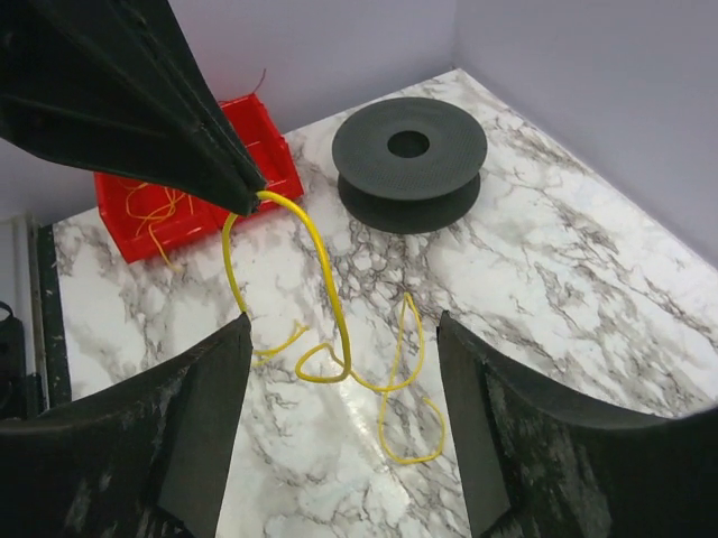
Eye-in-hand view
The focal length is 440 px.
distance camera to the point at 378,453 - 41.9cm
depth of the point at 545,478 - 6.3cm
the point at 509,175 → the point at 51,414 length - 62.1cm
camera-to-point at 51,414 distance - 7.5cm
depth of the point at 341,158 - 56.4cm
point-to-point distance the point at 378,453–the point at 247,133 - 49.9cm
